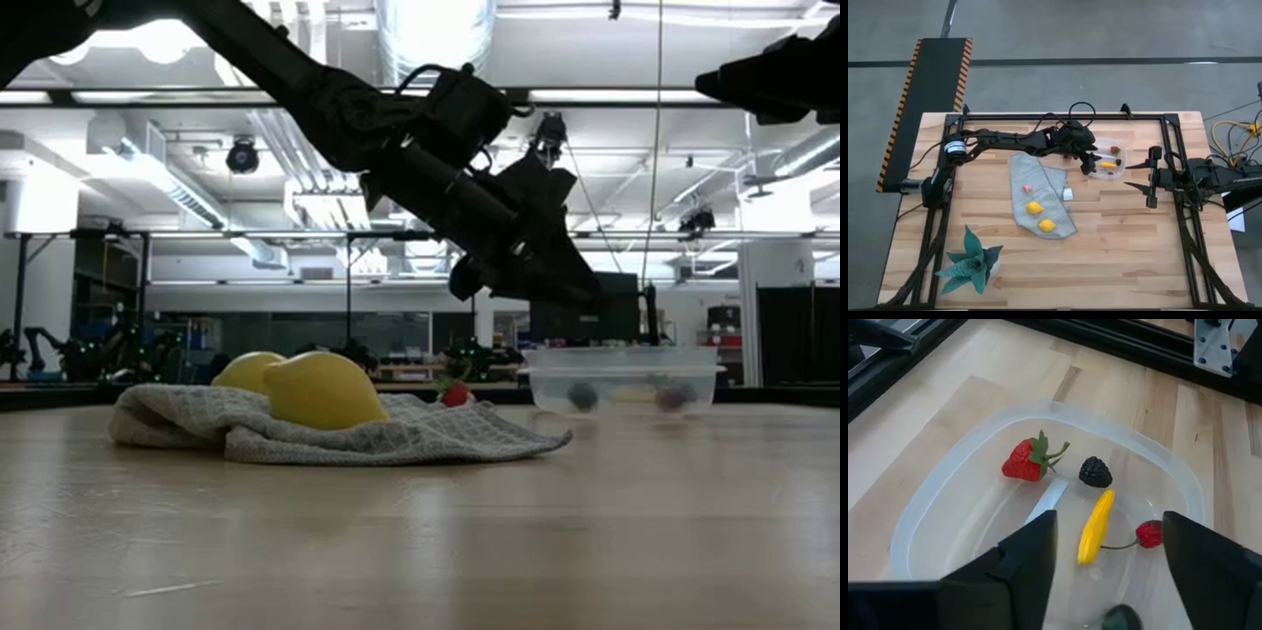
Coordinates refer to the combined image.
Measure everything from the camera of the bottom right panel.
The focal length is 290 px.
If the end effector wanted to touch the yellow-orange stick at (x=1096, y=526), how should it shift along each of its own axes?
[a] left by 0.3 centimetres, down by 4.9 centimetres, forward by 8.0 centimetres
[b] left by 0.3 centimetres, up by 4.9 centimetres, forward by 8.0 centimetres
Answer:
a
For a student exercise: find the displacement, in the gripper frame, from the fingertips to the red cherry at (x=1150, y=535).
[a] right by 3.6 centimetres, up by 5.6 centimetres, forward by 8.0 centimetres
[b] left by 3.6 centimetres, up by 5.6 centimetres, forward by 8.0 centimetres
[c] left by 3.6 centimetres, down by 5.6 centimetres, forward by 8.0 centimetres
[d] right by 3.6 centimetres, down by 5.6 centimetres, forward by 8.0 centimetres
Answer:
d
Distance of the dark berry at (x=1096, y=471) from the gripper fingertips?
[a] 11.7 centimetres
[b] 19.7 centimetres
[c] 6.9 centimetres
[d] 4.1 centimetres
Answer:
a
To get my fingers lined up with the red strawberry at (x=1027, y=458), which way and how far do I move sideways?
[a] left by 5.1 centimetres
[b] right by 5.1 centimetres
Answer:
a
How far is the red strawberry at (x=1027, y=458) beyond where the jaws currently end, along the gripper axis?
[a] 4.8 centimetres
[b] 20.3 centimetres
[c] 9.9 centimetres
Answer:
c
